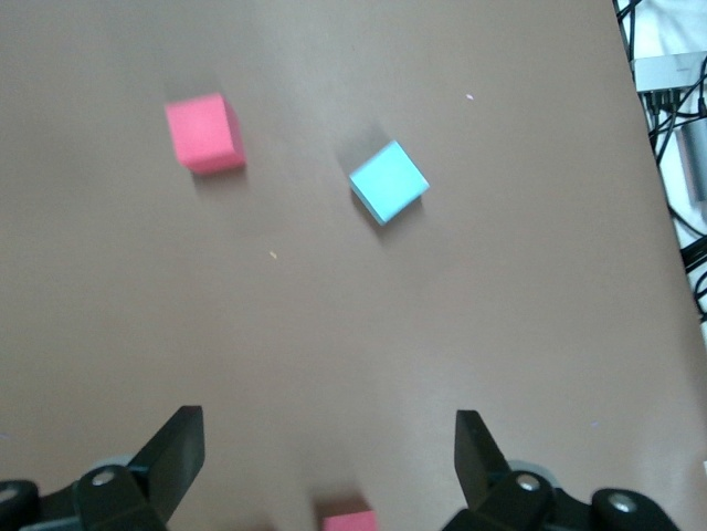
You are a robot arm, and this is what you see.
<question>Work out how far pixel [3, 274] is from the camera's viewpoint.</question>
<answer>0.496 m, roughly.</answer>
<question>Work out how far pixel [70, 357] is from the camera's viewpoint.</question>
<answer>0.502 m, roughly.</answer>
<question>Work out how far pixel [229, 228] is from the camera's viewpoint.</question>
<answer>0.500 m, roughly.</answer>
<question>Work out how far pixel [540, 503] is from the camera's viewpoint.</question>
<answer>0.097 m, roughly.</answer>
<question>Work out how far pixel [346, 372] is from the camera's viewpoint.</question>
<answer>0.511 m, roughly.</answer>
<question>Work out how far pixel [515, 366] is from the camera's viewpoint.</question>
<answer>0.515 m, roughly.</answer>
